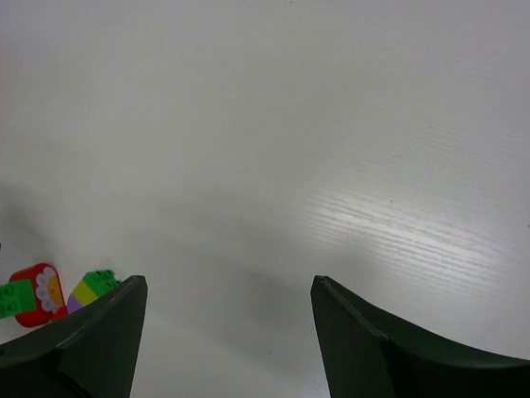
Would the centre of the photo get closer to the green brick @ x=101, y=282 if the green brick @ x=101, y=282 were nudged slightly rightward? yes
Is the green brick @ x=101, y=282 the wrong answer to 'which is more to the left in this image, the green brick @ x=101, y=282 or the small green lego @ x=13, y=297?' yes
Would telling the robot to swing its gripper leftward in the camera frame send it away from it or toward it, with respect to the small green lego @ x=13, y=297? toward it
